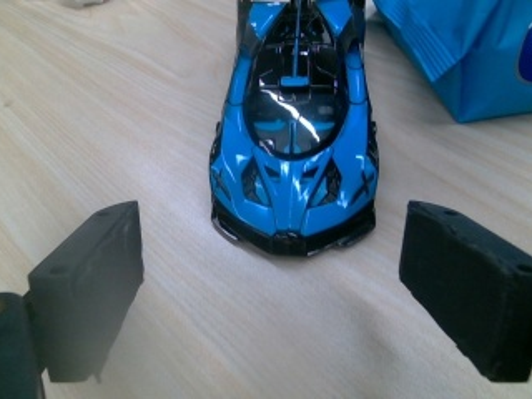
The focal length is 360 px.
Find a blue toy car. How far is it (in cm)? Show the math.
Pixel: (293, 155)
Endpoints: (216, 128), (374, 128)
Size in pixels = 374 − 216 = 158 px
Real size ≈ 6.5 cm
Depth = focal length × real size / size in pixels = 360 × 6.5 / 158 = 14.8 cm
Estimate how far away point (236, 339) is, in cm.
13.1
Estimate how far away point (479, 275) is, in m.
0.07
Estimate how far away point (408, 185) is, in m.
0.15
